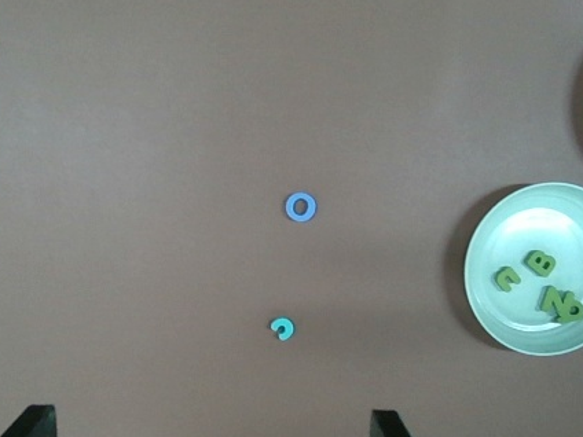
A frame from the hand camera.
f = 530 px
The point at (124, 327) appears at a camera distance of 59 centimeters.
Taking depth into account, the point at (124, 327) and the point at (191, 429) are 14 centimeters apart.
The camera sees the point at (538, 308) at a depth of 65 centimeters.
